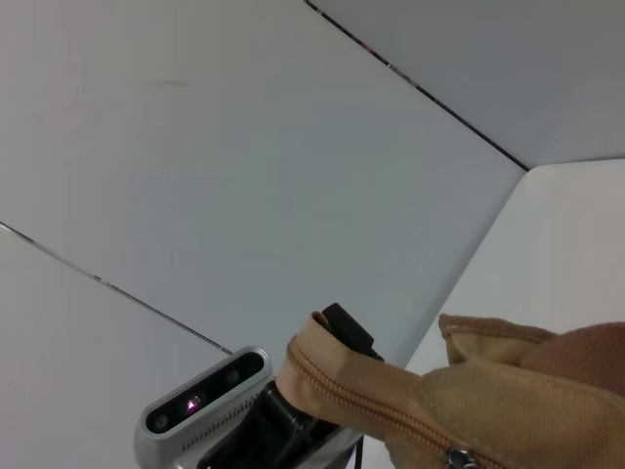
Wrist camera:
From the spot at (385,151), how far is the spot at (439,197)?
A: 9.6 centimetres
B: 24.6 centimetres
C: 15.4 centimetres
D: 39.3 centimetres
A

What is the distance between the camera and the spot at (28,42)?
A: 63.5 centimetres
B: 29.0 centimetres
A

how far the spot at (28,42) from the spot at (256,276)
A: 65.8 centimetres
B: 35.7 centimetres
B

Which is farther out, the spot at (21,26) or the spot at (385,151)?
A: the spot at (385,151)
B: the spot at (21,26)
A

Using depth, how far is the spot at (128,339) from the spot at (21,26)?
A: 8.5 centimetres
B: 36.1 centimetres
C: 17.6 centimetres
B

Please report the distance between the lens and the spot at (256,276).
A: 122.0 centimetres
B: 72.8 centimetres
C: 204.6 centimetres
B

